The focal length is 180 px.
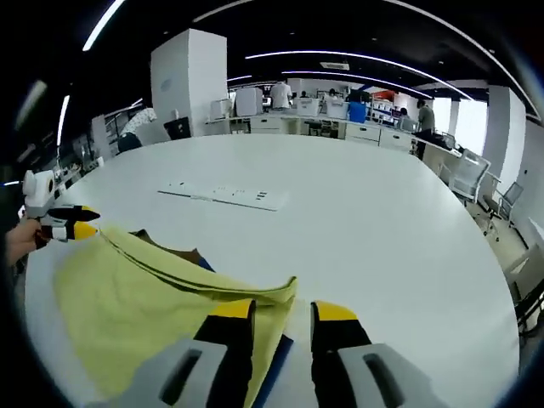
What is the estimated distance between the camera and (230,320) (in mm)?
80

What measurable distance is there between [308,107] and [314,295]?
6.903ft

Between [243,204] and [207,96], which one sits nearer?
[243,204]

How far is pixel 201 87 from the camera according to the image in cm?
198.6

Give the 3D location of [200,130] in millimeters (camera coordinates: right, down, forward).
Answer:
(-1197, -1316, 2264)

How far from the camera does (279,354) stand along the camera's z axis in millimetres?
108

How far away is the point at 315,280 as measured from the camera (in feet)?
0.54

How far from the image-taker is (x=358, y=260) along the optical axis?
0.600 ft

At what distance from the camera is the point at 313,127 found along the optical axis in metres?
3.76

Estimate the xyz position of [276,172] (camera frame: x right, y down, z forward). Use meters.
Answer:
(-0.007, -0.101, 0.386)

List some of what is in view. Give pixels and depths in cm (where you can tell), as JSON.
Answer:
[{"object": "white table", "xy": [382, 238], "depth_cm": 20.9}, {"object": "yellow garment", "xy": [127, 314]}, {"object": "long white strip", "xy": [225, 195], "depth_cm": 30.3}]

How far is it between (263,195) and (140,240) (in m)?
0.21

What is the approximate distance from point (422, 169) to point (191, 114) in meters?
2.71

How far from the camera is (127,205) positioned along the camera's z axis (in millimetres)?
298

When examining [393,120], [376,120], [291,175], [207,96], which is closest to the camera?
[291,175]

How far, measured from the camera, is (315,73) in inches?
180.60

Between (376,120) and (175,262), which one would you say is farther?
(376,120)

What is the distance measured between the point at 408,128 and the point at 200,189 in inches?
168.41
